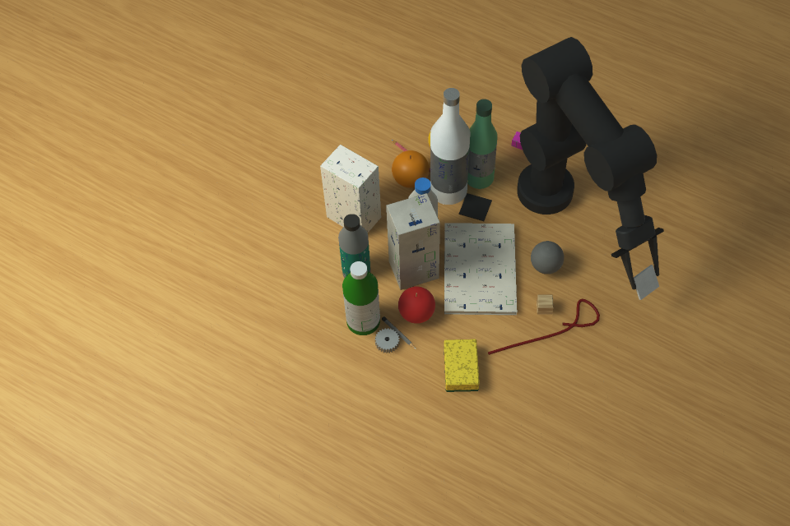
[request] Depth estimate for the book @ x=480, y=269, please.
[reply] 226 cm
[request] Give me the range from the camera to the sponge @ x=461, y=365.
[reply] 213 cm
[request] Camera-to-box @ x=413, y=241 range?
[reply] 212 cm
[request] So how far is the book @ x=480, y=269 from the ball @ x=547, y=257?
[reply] 14 cm
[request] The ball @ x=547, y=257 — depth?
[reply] 221 cm
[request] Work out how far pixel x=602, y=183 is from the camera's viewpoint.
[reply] 205 cm
